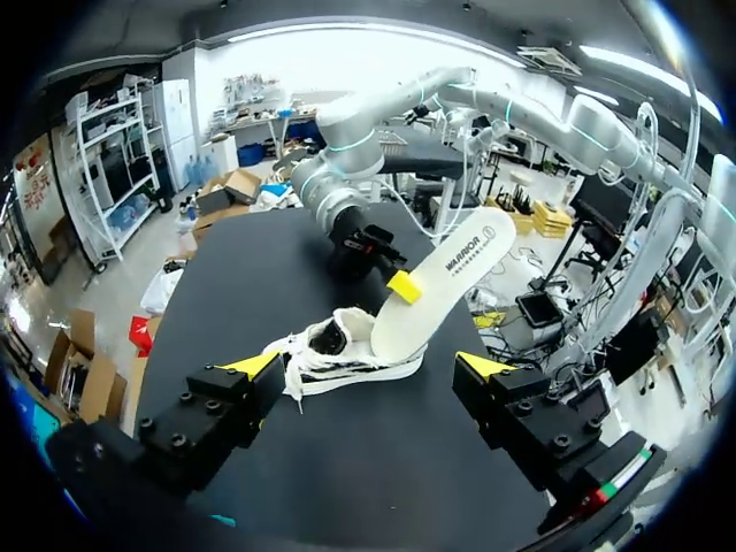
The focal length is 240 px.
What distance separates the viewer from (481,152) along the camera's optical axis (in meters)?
1.677

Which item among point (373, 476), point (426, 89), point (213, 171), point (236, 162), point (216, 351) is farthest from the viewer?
point (236, 162)

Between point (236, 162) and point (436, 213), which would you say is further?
point (236, 162)

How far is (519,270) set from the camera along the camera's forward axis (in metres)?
1.753

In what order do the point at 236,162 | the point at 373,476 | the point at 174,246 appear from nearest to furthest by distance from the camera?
the point at 373,476, the point at 174,246, the point at 236,162

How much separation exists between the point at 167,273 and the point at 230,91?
158.27 inches

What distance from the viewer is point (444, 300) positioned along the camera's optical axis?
268mm

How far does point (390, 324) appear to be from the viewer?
1.033 feet

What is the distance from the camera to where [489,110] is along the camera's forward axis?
44.4 cm

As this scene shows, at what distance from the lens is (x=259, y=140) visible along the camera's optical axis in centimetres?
365.2

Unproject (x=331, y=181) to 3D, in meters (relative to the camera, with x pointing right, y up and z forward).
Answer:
(-0.071, 0.165, 0.428)

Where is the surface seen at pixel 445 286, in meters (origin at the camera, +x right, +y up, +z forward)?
(0.087, -0.020, 0.271)

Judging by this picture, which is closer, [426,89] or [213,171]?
[426,89]

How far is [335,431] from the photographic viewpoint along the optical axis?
0.953 feet

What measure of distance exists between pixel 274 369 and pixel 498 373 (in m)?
0.093

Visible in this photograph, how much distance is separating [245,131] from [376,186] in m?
3.646

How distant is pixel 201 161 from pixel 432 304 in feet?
12.586

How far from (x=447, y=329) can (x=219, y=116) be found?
16.101 feet

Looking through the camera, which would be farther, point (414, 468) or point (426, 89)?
point (426, 89)

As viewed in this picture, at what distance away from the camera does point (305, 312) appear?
45.3cm

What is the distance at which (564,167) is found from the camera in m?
4.359

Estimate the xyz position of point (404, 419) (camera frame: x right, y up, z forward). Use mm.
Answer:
(50, -222, 309)

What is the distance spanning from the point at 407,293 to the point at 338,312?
9.0 cm
